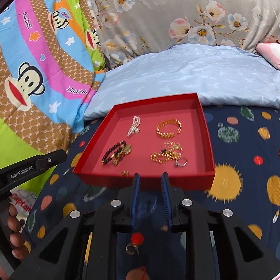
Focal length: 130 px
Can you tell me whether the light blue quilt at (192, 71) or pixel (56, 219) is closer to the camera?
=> Pixel (56, 219) is closest.
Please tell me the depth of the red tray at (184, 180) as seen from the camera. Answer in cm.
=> Its depth is about 16.2 cm.
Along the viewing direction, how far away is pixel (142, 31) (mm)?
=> Depth: 792 mm.
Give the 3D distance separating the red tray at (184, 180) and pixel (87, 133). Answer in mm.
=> Best guess: 364 mm.
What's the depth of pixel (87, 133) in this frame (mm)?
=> I'd say 427 mm.
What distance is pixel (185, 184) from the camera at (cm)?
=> Roughly 16.9 cm.
